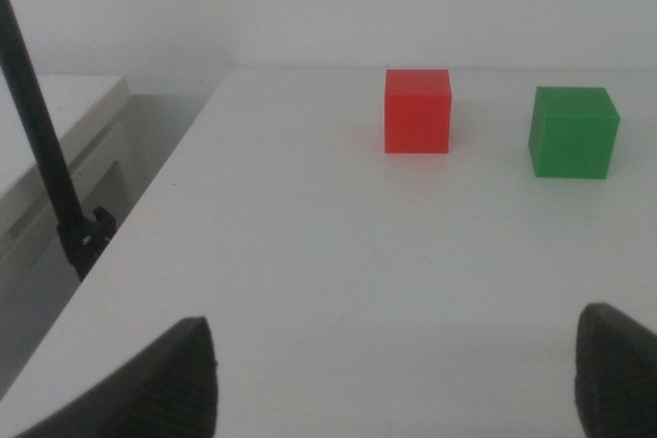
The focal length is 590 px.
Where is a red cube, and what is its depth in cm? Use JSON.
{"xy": [418, 110], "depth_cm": 45.3}
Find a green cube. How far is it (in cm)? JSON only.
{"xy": [575, 131], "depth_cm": 41.5}
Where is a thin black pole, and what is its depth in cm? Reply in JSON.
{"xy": [34, 137], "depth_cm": 42.7}
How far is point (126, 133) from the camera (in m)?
0.679
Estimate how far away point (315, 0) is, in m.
0.582
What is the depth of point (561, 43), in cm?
59.8
